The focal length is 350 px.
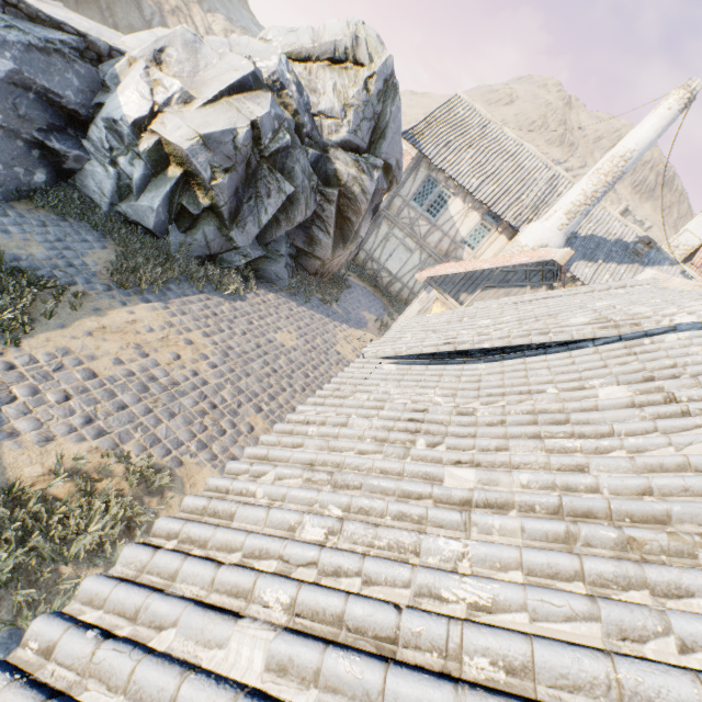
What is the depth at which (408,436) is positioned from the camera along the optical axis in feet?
8.09

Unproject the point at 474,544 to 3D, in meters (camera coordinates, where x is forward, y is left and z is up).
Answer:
(1.45, -0.51, -0.80)

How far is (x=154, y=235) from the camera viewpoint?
29.1ft

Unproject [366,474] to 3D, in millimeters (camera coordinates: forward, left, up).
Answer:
(2125, -96, -747)

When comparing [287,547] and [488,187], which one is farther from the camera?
[488,187]

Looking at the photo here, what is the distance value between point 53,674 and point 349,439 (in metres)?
1.77

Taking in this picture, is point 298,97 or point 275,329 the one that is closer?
point 275,329

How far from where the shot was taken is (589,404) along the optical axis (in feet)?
8.20

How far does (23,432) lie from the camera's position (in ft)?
14.5

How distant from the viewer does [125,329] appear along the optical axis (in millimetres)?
6512

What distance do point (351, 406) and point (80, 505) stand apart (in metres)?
3.55

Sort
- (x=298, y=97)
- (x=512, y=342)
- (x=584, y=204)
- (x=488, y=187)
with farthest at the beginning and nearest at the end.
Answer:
(x=488, y=187)
(x=584, y=204)
(x=298, y=97)
(x=512, y=342)

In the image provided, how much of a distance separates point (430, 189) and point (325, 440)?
15714mm

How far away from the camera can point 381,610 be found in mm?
1211

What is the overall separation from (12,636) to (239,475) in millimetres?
3163

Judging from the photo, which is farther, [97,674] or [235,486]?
[235,486]

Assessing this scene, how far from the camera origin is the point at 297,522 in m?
1.72

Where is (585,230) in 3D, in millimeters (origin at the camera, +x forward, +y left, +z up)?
(15023, -10023, 5141)

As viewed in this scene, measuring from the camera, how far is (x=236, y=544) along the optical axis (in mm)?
1637

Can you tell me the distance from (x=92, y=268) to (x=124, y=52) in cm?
630

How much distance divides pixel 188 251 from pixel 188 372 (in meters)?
4.18

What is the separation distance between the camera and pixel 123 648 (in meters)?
1.20

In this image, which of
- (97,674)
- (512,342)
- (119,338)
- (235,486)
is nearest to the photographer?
(97,674)
